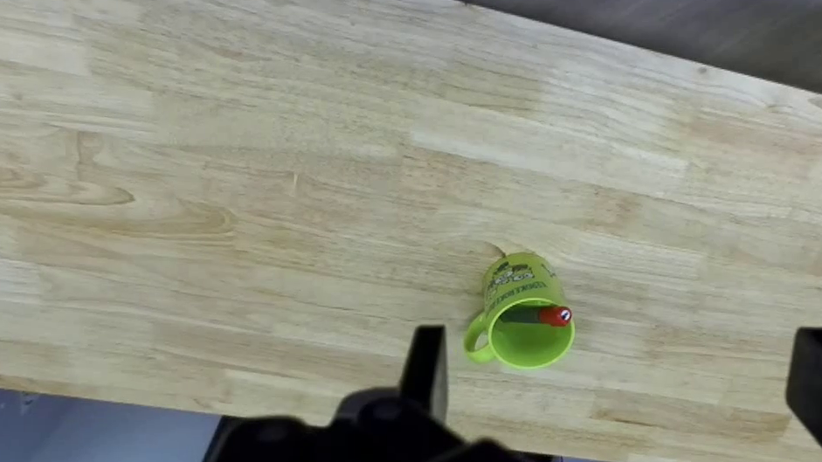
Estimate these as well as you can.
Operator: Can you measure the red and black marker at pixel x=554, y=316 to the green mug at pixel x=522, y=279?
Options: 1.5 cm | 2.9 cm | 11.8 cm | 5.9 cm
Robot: 5.9 cm
